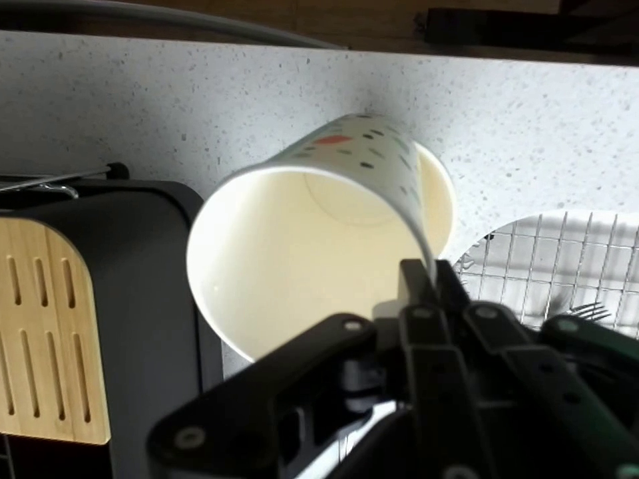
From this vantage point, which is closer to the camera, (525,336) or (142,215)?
(525,336)

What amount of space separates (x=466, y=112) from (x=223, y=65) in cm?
18.3

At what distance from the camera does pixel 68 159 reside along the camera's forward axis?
1.370ft

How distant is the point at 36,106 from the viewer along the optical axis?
411 mm

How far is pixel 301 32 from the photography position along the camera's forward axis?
4.068 ft

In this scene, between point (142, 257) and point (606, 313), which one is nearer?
point (142, 257)

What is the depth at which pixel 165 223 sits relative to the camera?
0.293 m

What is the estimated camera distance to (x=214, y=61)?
372 millimetres

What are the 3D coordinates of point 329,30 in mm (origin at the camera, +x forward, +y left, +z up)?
(1224, -27, 524)

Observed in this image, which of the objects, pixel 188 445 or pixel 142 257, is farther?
pixel 142 257

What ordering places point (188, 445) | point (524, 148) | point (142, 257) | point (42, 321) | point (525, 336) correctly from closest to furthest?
point (188, 445) → point (525, 336) → point (42, 321) → point (142, 257) → point (524, 148)

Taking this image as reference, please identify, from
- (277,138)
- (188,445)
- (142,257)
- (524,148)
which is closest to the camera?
(188,445)

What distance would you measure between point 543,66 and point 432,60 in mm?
74

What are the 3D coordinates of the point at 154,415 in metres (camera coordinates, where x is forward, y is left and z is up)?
(0.281, 0.094, -0.100)

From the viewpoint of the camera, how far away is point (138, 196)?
0.981ft

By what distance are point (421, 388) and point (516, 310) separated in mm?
566

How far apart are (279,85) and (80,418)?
0.831 feet

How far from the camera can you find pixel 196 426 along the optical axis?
8.8 cm

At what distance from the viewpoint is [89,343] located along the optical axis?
224mm

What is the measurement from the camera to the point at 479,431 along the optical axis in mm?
77

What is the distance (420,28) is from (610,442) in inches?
48.91

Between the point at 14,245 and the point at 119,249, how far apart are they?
0.043m

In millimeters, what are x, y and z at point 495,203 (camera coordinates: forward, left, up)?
(355, -130, 27)
